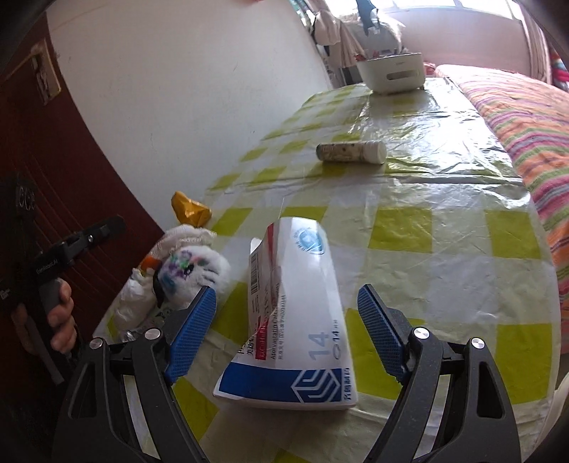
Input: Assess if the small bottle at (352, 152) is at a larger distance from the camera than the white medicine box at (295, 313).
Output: Yes.
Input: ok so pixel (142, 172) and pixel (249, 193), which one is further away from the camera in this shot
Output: The more distant is pixel (142, 172).
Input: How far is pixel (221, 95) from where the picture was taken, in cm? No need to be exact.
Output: Depth: 65cm.
